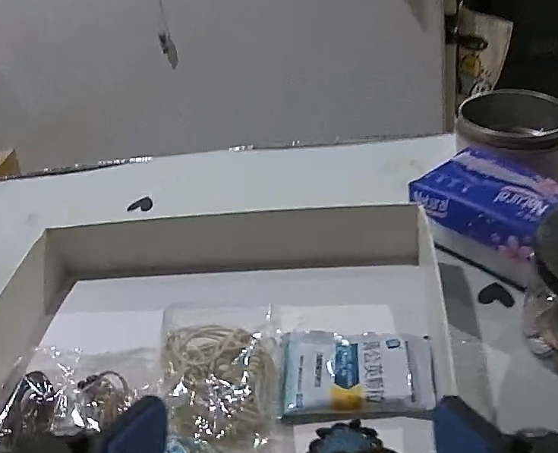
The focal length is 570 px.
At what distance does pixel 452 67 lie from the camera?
1.21 metres

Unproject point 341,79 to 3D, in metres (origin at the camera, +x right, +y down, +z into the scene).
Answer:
(0.135, -0.327, 1.220)

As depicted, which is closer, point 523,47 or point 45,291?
point 45,291

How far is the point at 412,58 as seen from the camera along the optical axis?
117.7 cm

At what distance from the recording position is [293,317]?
41.1cm

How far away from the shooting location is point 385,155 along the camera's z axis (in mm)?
583

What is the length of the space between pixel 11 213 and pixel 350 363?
45.9 cm

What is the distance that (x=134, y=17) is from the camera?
117.6cm

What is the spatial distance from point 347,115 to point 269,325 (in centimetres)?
93.7

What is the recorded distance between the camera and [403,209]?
0.42 metres

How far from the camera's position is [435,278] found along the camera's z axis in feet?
1.19

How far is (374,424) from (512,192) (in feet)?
0.66

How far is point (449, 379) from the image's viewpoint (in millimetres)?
289

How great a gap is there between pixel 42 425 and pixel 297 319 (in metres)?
0.20

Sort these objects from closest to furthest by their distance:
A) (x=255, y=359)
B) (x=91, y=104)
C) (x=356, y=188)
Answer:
(x=255, y=359), (x=356, y=188), (x=91, y=104)

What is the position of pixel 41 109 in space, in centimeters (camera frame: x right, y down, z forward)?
(-60.0, -30.1, 132.2)

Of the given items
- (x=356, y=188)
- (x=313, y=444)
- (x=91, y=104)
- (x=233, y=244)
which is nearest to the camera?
(x=313, y=444)

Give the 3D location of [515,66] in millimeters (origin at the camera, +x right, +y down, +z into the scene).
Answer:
(539, -378, 1190)

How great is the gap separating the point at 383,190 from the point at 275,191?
0.11 metres

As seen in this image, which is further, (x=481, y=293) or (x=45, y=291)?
(x=45, y=291)

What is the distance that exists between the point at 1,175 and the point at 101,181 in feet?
2.89

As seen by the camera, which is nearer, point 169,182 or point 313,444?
point 313,444

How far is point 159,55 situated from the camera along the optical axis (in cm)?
122.2
